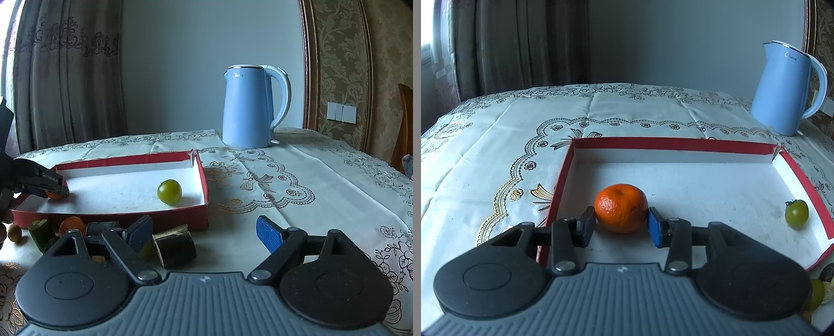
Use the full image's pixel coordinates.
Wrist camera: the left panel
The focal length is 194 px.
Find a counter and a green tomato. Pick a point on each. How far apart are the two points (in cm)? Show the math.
Counter: at (322, 176), depth ≈ 33.5 cm
Green tomato: at (170, 192), depth ≈ 25.0 cm
Offset across the image ≈ 28.3 cm
Depth offset = 33.5 - 25.0 = 8.5 cm
Total distance = √(offset across the image² + depth offset²) = √(28.3² + 8.5²) = 29.5 cm
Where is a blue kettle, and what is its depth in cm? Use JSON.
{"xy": [249, 108], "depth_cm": 47.3}
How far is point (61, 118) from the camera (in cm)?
79.3
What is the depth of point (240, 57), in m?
0.961
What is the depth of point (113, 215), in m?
0.182
